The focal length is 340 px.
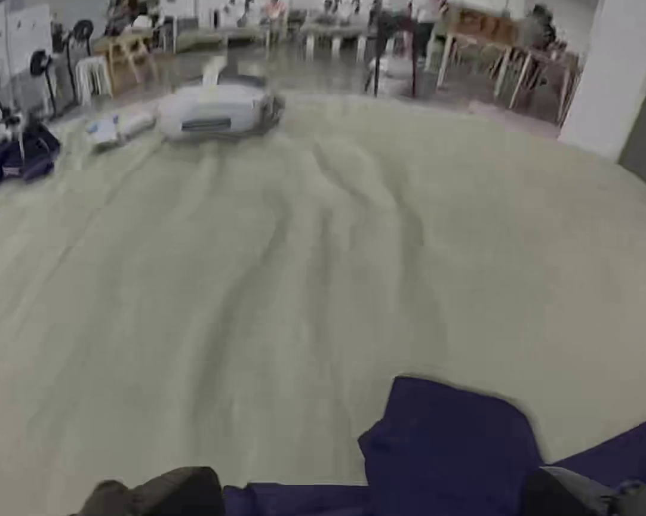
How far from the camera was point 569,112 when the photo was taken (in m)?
1.07

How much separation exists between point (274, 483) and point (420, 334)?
5.44 inches

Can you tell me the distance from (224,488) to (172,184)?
1.147 ft

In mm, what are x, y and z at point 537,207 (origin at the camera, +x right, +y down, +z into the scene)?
(277, -78, 388)

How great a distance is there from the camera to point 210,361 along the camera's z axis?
0.21 metres

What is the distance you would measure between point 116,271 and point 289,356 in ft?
0.61

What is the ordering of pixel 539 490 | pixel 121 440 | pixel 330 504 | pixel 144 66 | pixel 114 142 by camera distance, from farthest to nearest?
pixel 144 66, pixel 114 142, pixel 121 440, pixel 330 504, pixel 539 490

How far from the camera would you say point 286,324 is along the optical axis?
9.12 inches

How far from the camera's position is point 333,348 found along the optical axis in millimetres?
217

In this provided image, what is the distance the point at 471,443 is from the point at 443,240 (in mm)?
199

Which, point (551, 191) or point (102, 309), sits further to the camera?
point (551, 191)

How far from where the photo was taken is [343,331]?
0.23 m

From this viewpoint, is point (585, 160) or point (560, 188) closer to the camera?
point (560, 188)

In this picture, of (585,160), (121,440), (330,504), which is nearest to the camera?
(330,504)

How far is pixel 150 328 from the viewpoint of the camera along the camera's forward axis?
228 millimetres

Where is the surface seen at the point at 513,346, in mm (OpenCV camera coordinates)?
(141, 62, 218)

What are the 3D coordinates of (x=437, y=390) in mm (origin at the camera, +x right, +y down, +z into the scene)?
(71, 81, 190)

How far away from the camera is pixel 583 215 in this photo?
0.40 meters

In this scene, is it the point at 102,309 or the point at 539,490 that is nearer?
the point at 539,490

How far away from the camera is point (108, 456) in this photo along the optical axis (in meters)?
0.15

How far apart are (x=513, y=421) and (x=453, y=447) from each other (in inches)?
1.87

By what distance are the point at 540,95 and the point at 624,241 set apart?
4.68m

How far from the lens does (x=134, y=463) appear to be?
153mm
